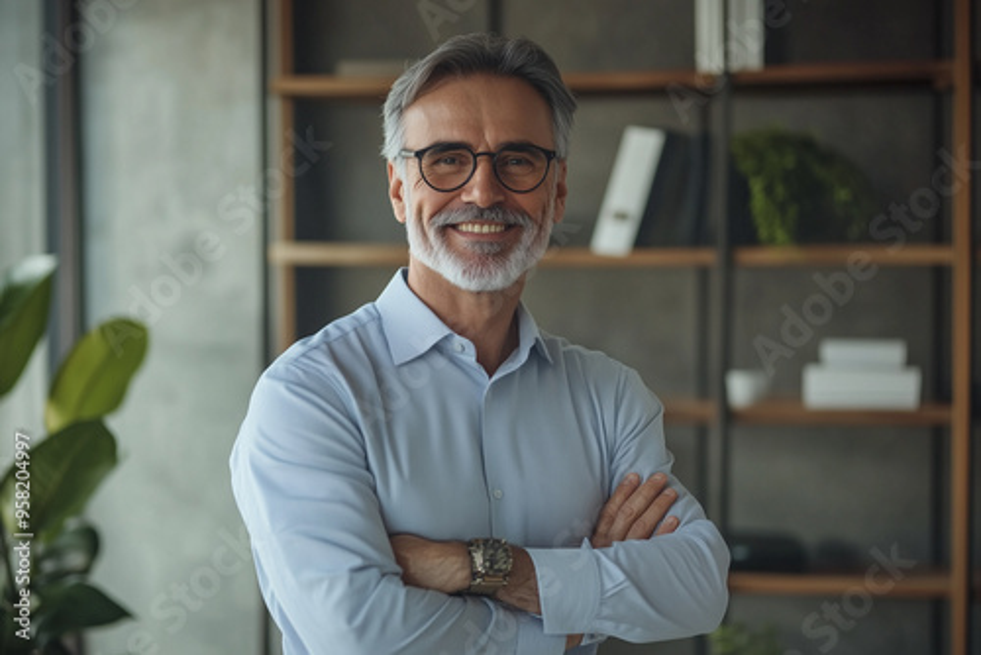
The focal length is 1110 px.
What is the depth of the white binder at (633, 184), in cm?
302.1
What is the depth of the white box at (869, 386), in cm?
297.3
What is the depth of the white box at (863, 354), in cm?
297.7
